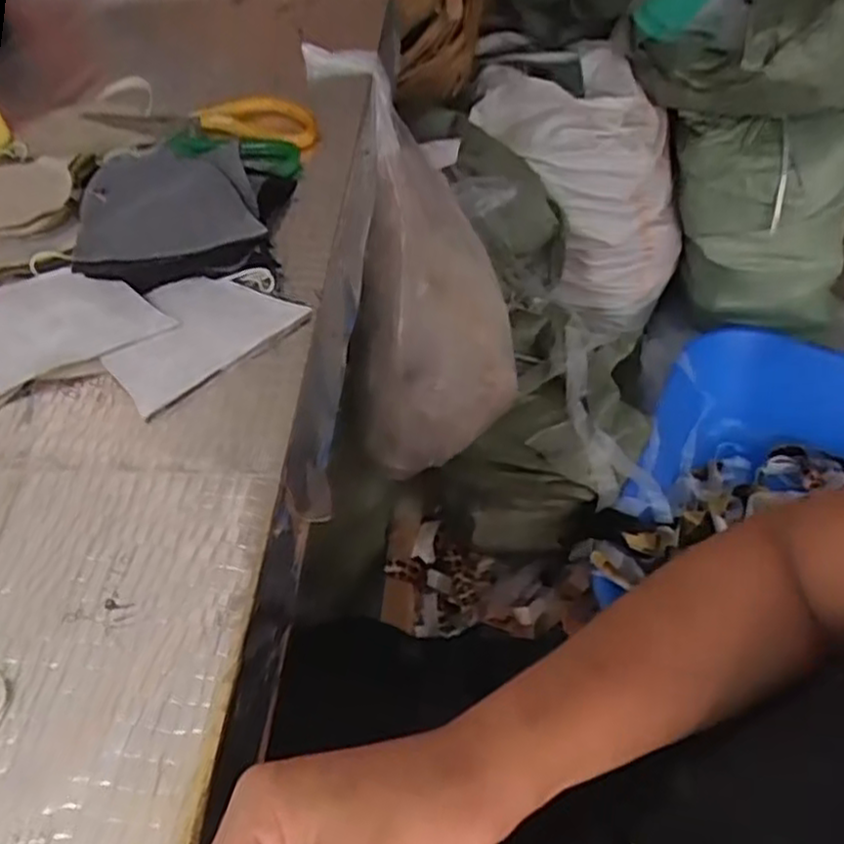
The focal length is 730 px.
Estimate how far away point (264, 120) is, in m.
0.583
